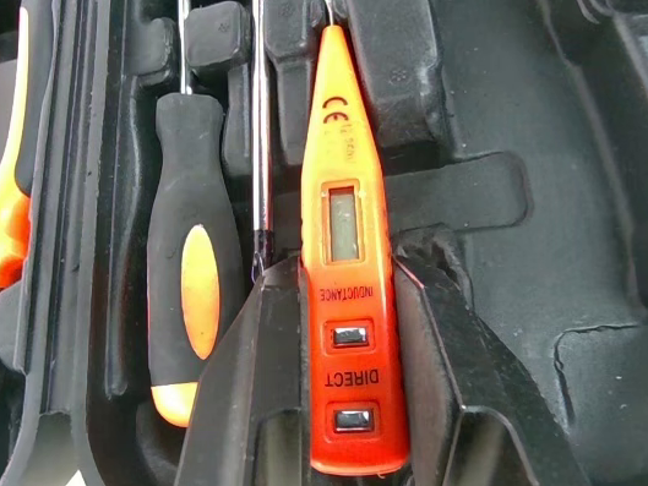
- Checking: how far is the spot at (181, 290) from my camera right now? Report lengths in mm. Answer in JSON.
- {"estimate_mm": 109}
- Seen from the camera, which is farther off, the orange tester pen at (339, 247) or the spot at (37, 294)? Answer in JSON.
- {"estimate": "spot at (37, 294)"}
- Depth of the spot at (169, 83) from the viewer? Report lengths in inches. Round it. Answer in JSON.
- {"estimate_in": 5}
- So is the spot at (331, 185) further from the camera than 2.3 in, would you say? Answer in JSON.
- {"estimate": true}
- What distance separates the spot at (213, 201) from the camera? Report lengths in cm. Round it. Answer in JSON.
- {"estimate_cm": 12}
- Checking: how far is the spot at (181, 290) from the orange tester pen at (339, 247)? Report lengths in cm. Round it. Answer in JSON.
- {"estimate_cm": 4}
